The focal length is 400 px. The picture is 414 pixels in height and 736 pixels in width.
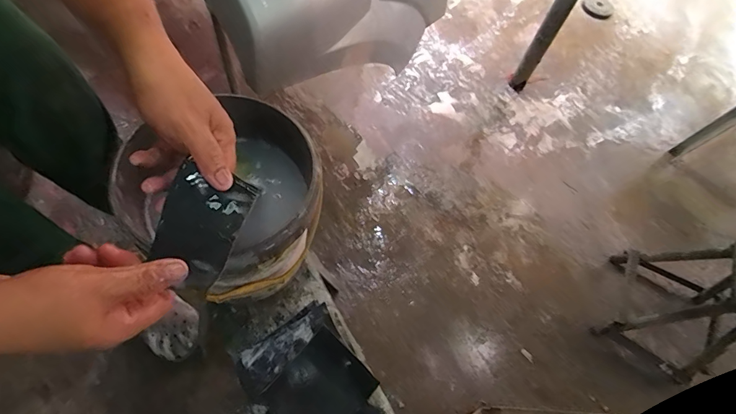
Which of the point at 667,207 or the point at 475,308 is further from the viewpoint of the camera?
the point at 667,207

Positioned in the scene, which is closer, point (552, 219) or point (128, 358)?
point (128, 358)

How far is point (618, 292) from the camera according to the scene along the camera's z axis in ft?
3.715

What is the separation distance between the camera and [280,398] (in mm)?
559

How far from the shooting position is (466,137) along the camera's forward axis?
140.3cm

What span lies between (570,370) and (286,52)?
1.033 m

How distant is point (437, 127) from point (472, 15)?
683 mm

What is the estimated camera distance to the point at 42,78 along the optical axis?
517mm

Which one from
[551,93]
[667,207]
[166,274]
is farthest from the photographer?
[551,93]

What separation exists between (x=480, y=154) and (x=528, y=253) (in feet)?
1.239

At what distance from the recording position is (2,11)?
473 mm

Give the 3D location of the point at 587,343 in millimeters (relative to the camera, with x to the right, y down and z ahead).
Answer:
(594, 371, 1082)

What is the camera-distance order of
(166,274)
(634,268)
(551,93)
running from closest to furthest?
(166,274) → (634,268) → (551,93)

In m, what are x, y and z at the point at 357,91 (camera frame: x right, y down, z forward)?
(-0.037, -0.418, 1.466)

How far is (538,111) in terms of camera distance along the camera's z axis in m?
1.483

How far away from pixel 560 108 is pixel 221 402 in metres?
1.471

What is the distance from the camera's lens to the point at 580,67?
1.676 m

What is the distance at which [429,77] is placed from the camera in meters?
1.535

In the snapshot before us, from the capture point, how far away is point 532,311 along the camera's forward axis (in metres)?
1.101

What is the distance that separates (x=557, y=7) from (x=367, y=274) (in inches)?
41.06

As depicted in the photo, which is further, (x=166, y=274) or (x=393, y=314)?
(x=393, y=314)

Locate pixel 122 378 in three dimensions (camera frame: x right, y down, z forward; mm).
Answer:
(-595, 416, 953)

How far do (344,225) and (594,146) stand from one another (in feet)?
3.079
